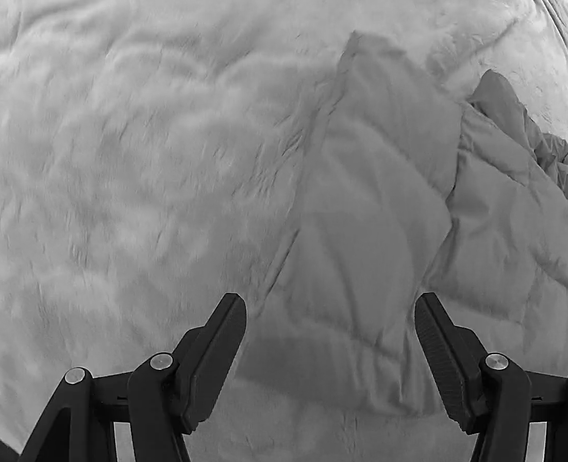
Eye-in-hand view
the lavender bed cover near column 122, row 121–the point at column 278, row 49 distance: 15.2 centimetres.
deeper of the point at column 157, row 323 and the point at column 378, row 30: The point at column 378, row 30.
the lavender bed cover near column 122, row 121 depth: 21.2 centimetres.
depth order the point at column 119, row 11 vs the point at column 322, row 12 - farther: The point at column 322, row 12.
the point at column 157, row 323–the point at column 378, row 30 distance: 35.6 centimetres.
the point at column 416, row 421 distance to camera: 22.8 centimetres.
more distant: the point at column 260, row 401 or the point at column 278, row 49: The point at column 278, row 49.
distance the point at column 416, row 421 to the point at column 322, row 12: 41.1 centimetres.
